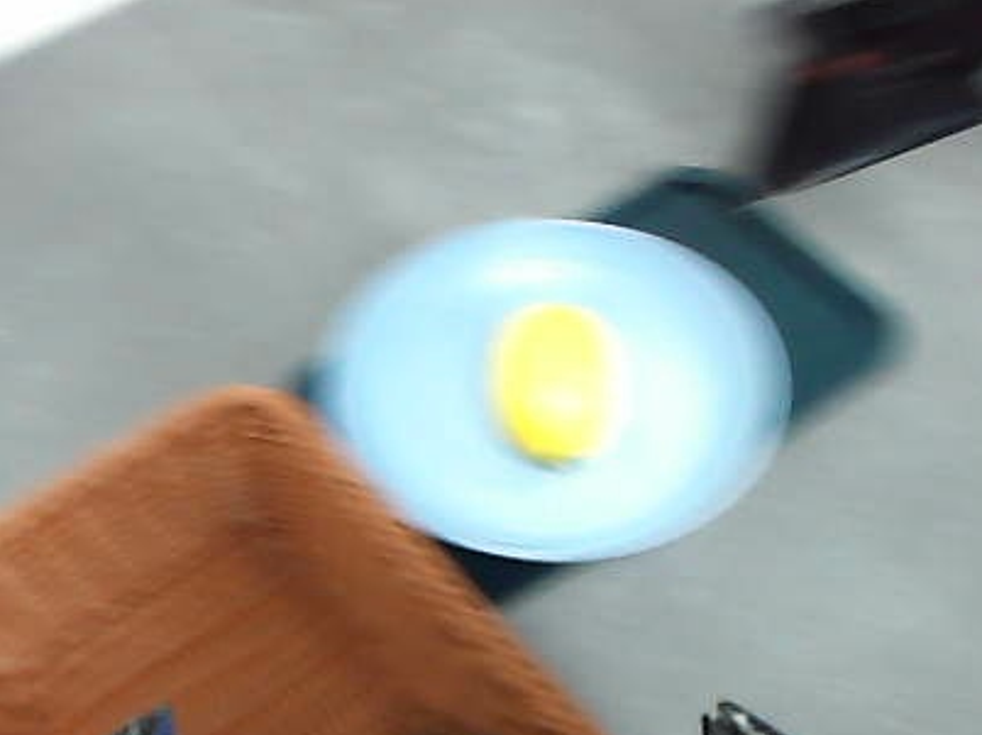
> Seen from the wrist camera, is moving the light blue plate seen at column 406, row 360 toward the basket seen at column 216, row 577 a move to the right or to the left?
left
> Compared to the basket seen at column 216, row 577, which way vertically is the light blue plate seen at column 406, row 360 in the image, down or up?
up
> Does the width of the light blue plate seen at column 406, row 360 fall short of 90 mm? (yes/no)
no
